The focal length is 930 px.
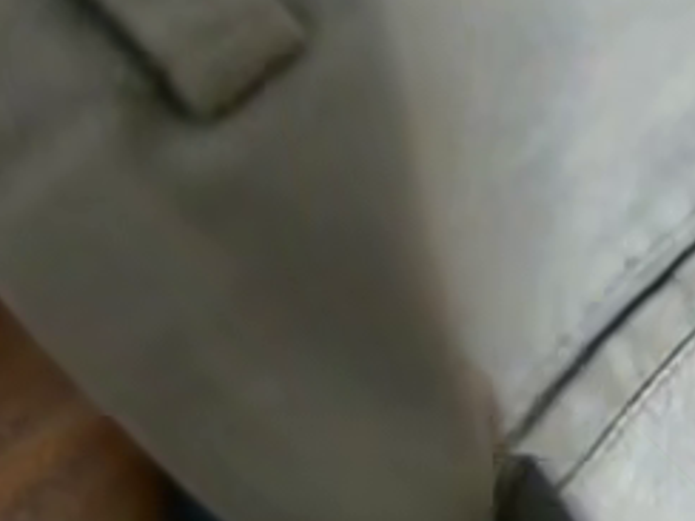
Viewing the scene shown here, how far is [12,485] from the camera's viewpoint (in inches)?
4.90

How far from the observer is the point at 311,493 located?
0.333 ft

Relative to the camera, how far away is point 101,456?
0.130 metres

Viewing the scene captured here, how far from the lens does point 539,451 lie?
12.0 centimetres

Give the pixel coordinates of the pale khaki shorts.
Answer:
(679, 115)

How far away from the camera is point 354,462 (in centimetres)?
10.2
